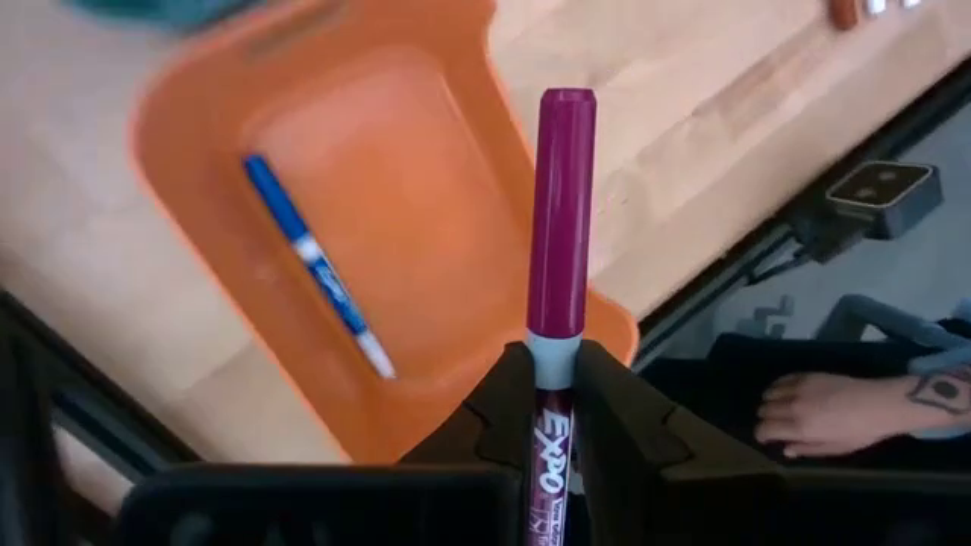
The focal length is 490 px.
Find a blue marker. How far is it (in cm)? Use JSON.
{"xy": [278, 202], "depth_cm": 24.4}
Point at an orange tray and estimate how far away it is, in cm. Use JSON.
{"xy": [345, 88], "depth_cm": 25.0}
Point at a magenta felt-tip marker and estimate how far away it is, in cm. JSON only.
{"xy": [568, 105], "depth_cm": 8.4}
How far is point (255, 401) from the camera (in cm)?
27.6
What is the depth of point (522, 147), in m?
0.23
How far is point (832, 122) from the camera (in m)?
0.34
